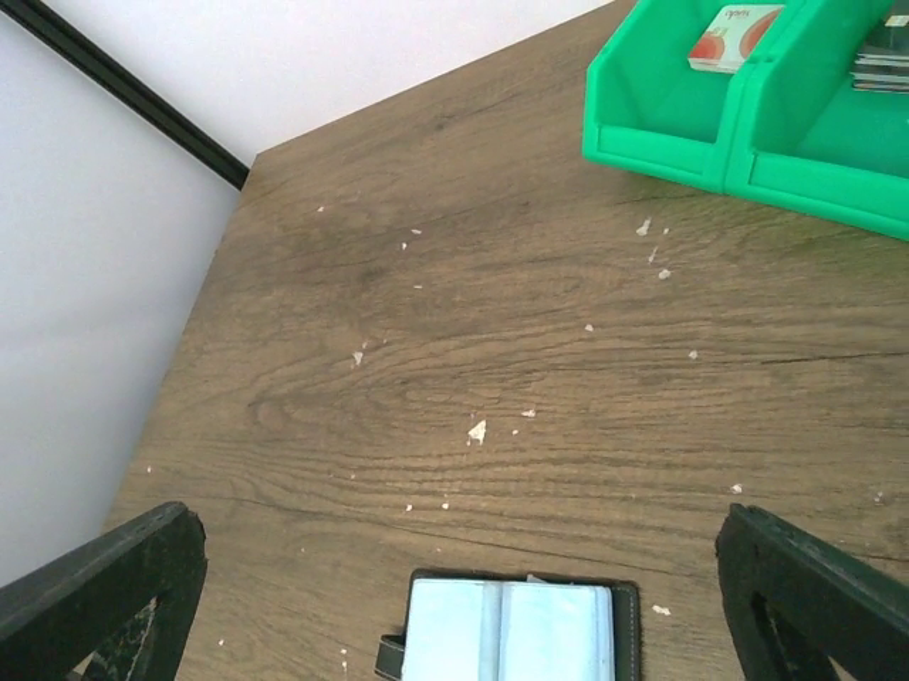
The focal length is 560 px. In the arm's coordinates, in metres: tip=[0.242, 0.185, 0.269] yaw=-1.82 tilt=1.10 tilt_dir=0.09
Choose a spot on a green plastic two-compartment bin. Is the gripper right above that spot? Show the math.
Green plastic two-compartment bin: at (781, 134)
Spot straight below the gripper: (739, 639)
Gap right in the picture ≈ 0.101 m
Gap up in the picture ≈ 0.274 m
Picture right, in the arm's axes = (cos(yaw), sin(yaw)) = (cos(-1.82), sin(-1.82)) = (-0.247, -0.969)
Picture up, in the arm's axes = (-sin(yaw), cos(yaw)) = (0.969, -0.247)
Move = gap right · picture right + gap up · picture up = 0.101 · (-0.247, -0.969) + 0.274 · (0.969, -0.247) = (0.241, -0.166) m
New position = tip + move = (0.242, 0.185) + (0.241, -0.166) = (0.483, 0.019) m
Length of the move = √(0.241² + (-0.166)²) = 0.293 m
Lined up (within 0.02 m)? 0.293 ≥ 0.02, so no
